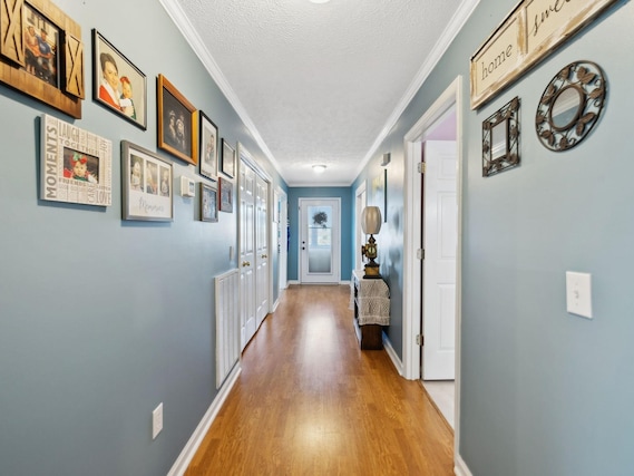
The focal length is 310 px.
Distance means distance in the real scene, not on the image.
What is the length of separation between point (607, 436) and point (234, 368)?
2355 millimetres

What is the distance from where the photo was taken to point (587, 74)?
2.72ft

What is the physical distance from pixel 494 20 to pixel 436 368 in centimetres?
238

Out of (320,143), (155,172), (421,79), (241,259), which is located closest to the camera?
(155,172)

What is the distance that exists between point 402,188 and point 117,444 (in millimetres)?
2469

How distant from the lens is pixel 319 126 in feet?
10.6

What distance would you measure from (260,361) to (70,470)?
84.3 inches

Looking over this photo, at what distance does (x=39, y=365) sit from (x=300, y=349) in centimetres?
268

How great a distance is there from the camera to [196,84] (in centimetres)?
181

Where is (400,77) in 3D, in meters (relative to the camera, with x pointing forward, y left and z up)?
(2.21, -0.60, 1.16)

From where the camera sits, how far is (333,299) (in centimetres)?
568

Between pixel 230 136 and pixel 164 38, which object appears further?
pixel 230 136

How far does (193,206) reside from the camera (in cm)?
174

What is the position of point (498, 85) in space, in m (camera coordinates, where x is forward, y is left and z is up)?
(1.22, -0.72, 0.60)

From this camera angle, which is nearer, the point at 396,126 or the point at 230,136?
the point at 230,136

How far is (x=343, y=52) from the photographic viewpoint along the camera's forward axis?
6.19 ft

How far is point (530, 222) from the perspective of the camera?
3.48 ft

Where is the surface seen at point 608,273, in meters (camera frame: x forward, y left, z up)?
(0.78, -0.73, -0.09)

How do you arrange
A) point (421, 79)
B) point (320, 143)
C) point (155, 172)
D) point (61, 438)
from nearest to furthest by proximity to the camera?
point (61, 438), point (155, 172), point (421, 79), point (320, 143)

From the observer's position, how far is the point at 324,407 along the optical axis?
2.18 metres

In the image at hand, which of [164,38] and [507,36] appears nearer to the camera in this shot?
[507,36]

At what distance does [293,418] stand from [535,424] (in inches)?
57.6

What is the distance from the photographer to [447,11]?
1.54 meters
